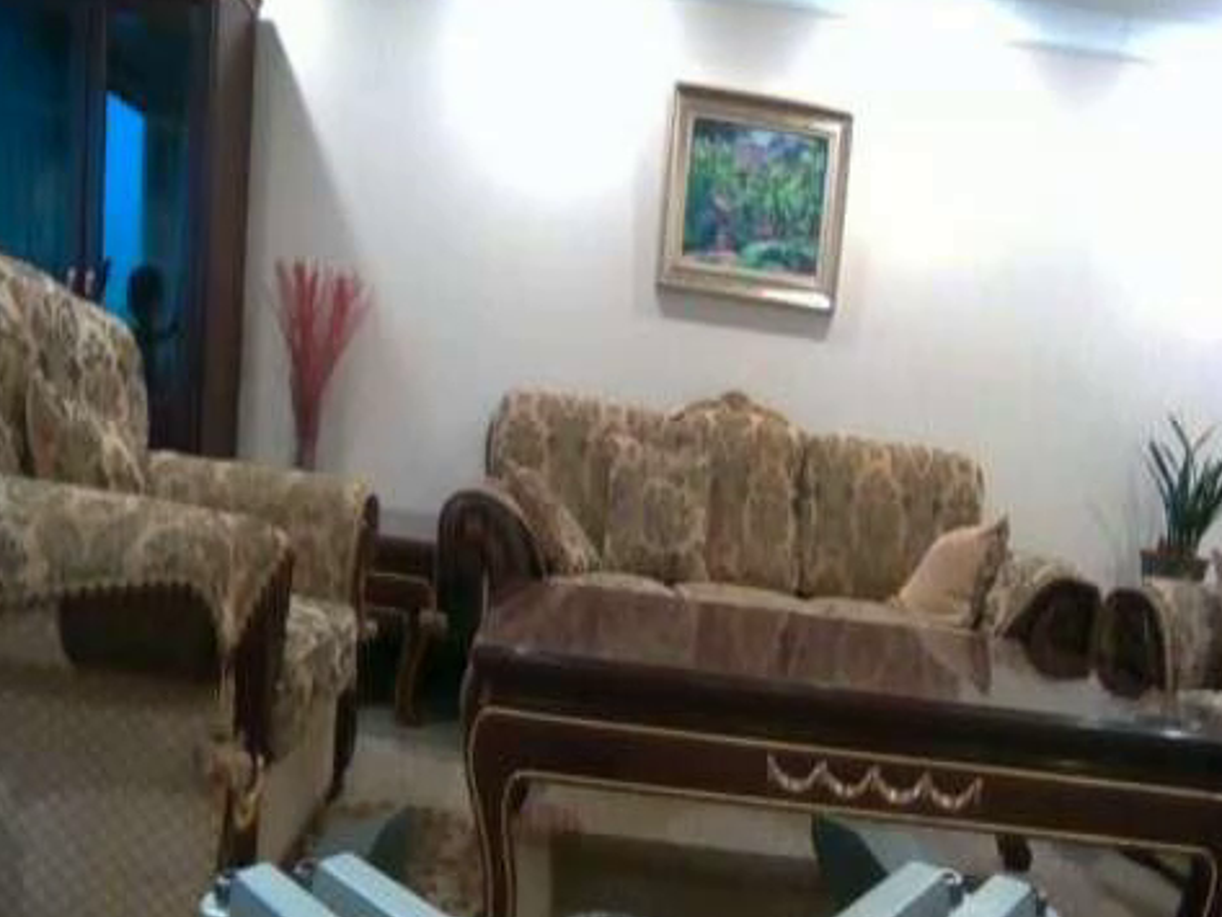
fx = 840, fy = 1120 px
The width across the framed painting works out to 0.79 metres.
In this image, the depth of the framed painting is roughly 3.69 metres.
